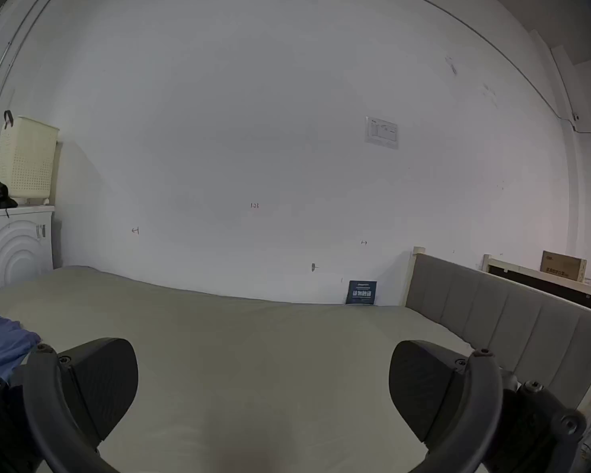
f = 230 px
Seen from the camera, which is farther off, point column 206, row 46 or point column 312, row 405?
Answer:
point column 206, row 46
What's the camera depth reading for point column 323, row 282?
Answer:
120.8 centimeters
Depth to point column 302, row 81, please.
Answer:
106.0 centimeters
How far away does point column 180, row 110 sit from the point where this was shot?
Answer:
97.2 centimeters
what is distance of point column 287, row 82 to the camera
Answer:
104.7 centimeters
